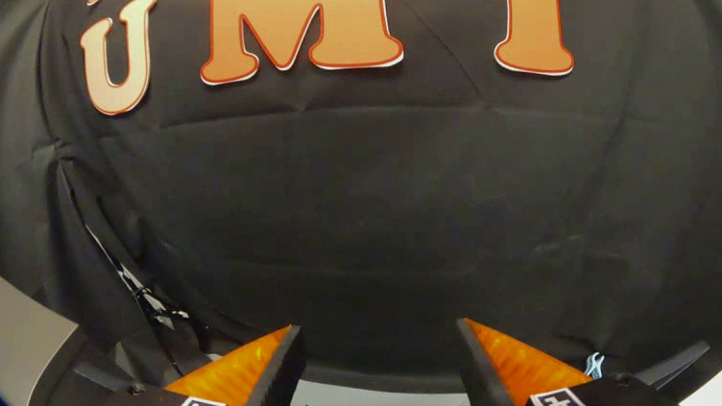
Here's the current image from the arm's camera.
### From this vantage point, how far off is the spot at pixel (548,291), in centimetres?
Its depth is about 65.9 cm.

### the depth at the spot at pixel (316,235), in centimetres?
68.7 cm from the camera.

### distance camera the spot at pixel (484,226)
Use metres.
Approximately 0.606 m.

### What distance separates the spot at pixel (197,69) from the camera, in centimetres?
That's 54.3 cm.

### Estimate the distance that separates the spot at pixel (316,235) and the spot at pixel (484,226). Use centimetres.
approx 36.1 cm

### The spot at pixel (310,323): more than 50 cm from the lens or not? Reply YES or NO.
YES

